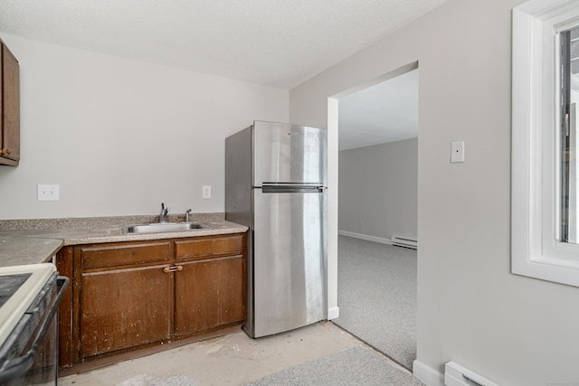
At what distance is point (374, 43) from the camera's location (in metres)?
2.18

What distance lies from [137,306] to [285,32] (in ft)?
6.99

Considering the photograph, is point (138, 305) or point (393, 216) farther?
point (393, 216)

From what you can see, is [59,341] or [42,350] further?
[59,341]

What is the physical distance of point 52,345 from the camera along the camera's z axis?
1.09 m

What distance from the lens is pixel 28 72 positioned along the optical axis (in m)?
2.13

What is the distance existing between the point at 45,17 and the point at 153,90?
817 millimetres

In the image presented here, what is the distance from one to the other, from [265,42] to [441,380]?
8.21 feet

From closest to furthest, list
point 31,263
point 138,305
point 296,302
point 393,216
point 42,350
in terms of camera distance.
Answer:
point 42,350 < point 31,263 < point 138,305 < point 296,302 < point 393,216

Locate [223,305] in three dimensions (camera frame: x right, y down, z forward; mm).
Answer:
(-507, 868, 2264)

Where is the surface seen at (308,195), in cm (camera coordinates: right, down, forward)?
(15, 2, 244)

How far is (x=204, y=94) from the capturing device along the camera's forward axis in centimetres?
279

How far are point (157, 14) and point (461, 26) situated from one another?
5.91 feet

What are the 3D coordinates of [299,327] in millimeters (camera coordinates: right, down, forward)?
(88, 1136, 2467)

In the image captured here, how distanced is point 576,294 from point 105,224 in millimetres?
2924

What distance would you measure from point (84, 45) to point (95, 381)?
92.4 inches

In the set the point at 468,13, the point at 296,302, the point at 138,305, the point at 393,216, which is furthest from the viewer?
the point at 393,216

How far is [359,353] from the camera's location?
2.08 metres

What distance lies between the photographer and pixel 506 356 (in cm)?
145

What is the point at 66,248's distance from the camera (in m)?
1.75

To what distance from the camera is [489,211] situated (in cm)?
151

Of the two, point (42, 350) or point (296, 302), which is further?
point (296, 302)

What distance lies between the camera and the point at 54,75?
221cm
